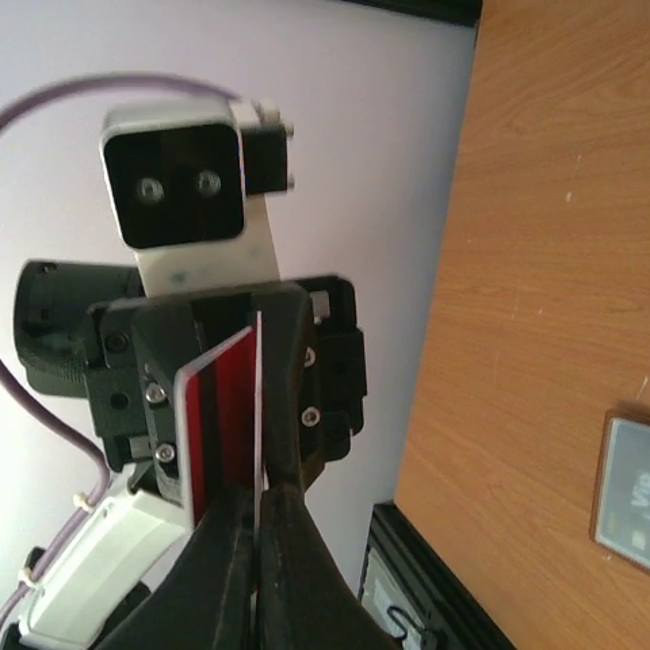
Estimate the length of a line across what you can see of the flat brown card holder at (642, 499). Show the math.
Real span ≈ 10.2 cm
Opposite edges: (641, 416), (641, 566)
Span in pixels = 566 - 416 = 150 px
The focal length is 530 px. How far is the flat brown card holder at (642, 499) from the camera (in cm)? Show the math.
Distance = focal length * real span / span in pixels = 530 * 10.2 / 150 = 36.0 cm
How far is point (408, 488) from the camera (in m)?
0.72
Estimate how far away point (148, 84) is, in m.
0.68
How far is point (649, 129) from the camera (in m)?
0.40
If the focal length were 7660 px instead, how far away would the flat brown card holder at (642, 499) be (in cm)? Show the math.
Distance = focal length * real span / span in pixels = 7660 * 10.2 / 150 = 520.9 cm
